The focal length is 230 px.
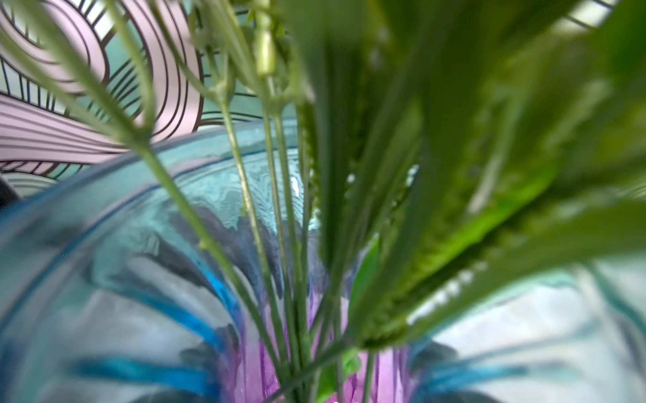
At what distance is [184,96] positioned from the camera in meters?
0.199

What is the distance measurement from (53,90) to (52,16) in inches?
2.16

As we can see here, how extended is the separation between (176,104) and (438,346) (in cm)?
24.5

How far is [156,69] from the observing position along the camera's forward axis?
18.6 cm

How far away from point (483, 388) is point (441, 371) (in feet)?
0.044

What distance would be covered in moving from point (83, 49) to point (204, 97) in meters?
0.089

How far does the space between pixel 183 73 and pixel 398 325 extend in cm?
22.6

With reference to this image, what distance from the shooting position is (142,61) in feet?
0.594

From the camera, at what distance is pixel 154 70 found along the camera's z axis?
0.186 metres

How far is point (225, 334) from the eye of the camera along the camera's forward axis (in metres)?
0.102

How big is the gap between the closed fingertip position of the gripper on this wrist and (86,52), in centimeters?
25.8

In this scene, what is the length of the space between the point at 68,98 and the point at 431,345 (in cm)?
30.0

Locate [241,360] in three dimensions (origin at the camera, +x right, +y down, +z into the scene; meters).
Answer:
(-0.077, 0.145, 0.226)

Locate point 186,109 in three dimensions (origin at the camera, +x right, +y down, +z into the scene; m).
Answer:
(-0.120, -0.082, 0.205)

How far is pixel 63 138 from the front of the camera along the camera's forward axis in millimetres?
211

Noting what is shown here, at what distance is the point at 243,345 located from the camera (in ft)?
0.709

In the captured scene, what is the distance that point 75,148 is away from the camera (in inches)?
8.54

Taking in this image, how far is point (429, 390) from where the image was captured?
7.1cm

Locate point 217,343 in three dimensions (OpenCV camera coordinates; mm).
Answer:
(-41, 52, 91)
